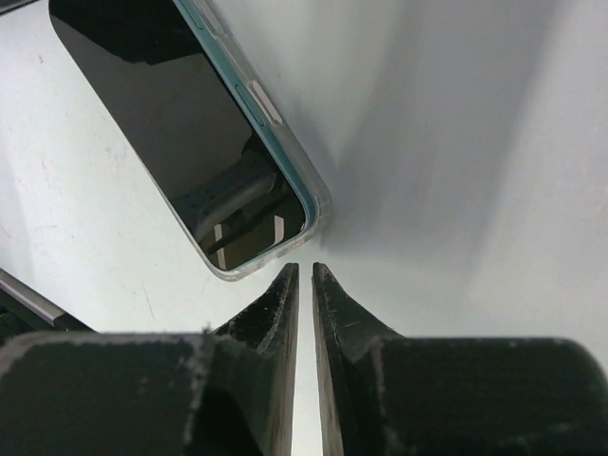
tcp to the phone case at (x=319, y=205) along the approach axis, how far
around 17 millimeters
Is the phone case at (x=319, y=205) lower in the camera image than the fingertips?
no
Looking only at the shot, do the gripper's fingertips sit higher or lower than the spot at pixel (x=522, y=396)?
higher
